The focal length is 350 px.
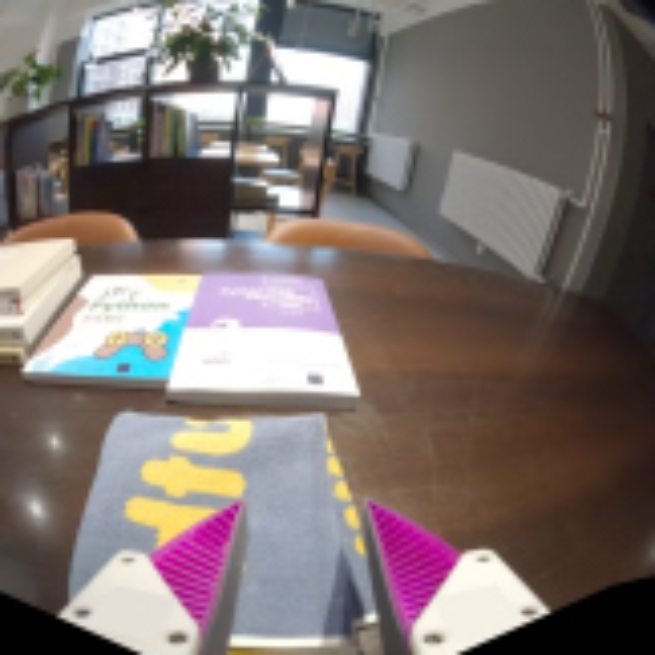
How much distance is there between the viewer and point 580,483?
29.9cm

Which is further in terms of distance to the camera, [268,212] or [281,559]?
[268,212]

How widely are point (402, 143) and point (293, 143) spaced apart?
175.8cm

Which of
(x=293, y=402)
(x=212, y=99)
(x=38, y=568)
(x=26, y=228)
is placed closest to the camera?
(x=38, y=568)

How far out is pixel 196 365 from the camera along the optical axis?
0.33 metres

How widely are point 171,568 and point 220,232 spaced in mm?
1479

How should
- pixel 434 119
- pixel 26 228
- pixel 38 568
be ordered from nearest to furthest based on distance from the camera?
pixel 38 568, pixel 26 228, pixel 434 119

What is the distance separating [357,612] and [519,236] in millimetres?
2629

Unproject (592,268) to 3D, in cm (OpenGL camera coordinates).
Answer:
(161.0, 40.7, -165.7)

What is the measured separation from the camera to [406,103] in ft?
12.92

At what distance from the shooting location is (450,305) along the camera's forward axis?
1.998ft

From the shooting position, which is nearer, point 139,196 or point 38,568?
point 38,568

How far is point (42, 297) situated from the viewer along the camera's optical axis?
336mm

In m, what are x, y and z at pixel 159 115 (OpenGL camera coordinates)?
(-0.642, 0.883, -1.112)

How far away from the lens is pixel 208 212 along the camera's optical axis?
135.9cm

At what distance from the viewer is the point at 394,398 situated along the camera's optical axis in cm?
37.1

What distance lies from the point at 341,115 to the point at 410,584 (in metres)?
6.14

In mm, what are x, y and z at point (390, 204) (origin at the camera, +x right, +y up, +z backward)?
(883, 1724, -4673)

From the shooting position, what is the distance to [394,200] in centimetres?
456.1

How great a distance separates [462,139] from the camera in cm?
292.4

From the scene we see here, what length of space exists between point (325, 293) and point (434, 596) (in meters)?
0.46

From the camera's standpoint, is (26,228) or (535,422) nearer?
(535,422)

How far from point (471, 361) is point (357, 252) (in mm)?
375
